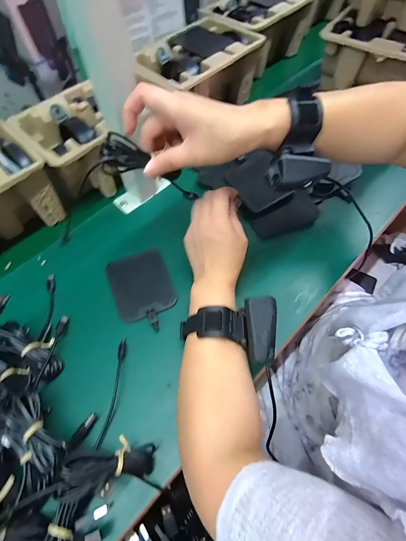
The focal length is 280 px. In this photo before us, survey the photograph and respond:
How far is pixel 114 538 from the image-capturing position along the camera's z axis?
9.70 inches

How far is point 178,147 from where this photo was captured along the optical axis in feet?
0.897

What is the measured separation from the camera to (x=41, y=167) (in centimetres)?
36.6

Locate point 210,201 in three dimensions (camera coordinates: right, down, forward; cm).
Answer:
(0.8, -8.1, 33.4)

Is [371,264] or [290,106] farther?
[371,264]

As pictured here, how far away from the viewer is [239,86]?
580 millimetres

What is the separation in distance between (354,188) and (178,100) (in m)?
0.357

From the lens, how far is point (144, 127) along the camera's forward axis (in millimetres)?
282

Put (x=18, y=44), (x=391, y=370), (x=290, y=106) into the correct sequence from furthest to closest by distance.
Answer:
(x=18, y=44)
(x=290, y=106)
(x=391, y=370)

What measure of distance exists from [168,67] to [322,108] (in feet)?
1.207

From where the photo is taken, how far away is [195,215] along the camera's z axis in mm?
353

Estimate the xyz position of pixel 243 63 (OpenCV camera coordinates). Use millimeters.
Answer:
(73, -378, 529)

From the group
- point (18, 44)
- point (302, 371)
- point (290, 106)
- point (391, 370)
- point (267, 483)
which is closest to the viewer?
point (267, 483)

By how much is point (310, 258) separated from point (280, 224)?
77mm

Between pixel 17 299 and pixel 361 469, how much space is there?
422mm

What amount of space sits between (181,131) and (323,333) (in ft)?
1.106

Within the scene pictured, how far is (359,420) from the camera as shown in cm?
22.4

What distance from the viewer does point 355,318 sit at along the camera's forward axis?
11.04 inches

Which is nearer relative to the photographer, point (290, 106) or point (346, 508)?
point (346, 508)

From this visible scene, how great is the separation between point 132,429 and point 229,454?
12.4 centimetres

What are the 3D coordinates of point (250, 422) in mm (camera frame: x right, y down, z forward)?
(45, 145, 256)

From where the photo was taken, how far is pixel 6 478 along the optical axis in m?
0.241

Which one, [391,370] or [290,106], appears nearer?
[391,370]
